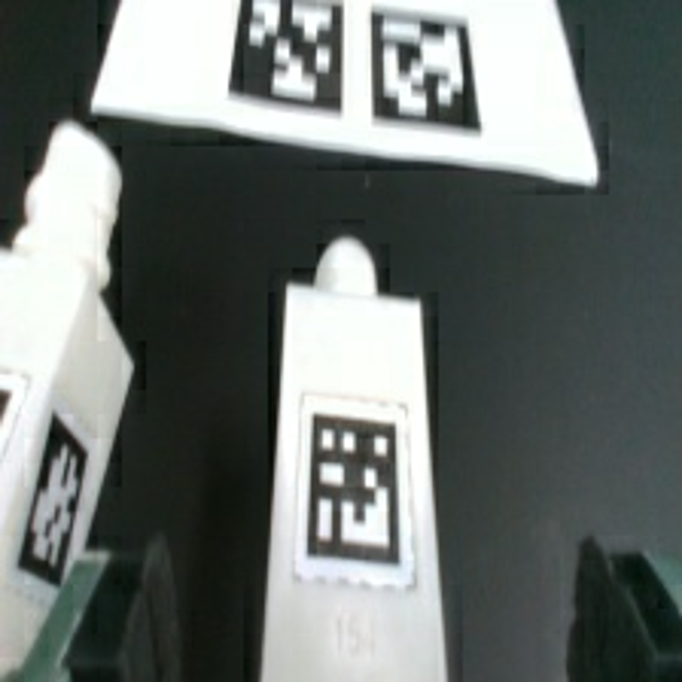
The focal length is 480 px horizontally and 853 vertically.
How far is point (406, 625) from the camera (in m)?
0.096
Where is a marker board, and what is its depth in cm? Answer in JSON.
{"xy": [336, 77], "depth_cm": 21.6}
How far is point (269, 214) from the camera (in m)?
0.182
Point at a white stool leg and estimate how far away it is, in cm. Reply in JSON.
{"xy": [360, 442], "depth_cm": 11.0}
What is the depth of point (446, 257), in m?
0.182
